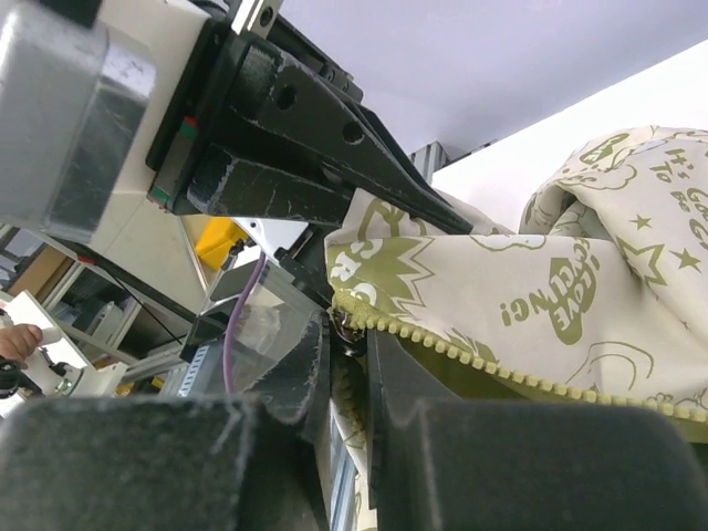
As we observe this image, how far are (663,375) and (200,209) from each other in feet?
0.581

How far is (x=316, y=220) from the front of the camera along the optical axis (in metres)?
0.166

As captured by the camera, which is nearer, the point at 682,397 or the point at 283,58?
the point at 283,58

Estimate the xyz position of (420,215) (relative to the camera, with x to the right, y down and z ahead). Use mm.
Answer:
(27, -22, 178)

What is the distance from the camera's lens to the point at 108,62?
74 mm

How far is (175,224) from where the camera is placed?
9.176 ft

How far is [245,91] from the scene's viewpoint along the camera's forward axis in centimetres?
12.0

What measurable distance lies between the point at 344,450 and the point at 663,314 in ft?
1.093

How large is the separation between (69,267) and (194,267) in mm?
714

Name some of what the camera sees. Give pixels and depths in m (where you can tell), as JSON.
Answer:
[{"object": "zipper slider", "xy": [352, 330], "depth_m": 0.129}, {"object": "olive zipper teeth", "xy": [498, 371]}]

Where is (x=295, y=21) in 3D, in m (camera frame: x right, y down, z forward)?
(-0.080, -0.330, 0.570)

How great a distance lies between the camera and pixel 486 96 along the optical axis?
1.978 feet

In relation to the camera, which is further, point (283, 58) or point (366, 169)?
point (366, 169)

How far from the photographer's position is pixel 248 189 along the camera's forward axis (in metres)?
0.138

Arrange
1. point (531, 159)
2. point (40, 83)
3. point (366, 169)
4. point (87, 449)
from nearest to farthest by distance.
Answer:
1. point (87, 449)
2. point (40, 83)
3. point (366, 169)
4. point (531, 159)

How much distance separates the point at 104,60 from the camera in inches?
2.89

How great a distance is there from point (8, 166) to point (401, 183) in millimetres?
122

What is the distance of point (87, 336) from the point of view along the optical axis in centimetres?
240.5
